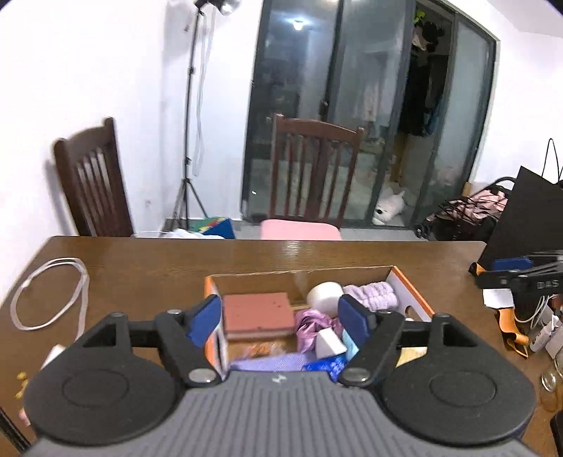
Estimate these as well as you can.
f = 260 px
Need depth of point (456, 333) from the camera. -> In this image, the depth of point (456, 333) is roughly 7.7cm.
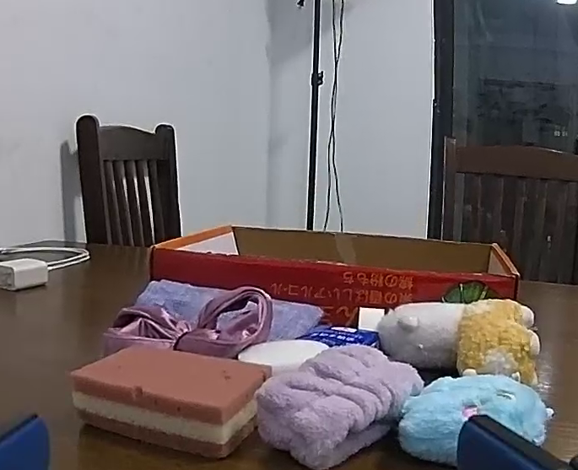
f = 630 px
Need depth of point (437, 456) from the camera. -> In this image, the depth of point (437, 456) is roughly 30.2cm.
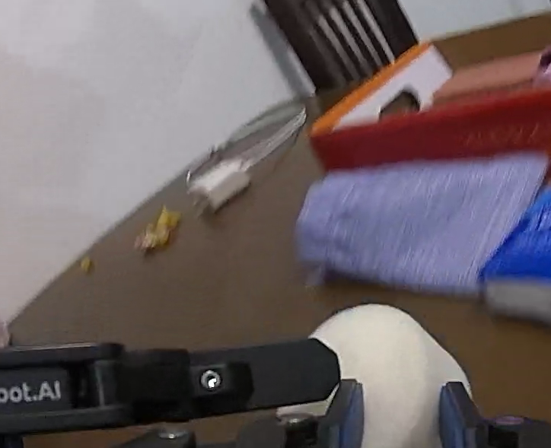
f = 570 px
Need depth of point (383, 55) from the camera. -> In this image, the depth of point (383, 55) is roughly 116.4cm.
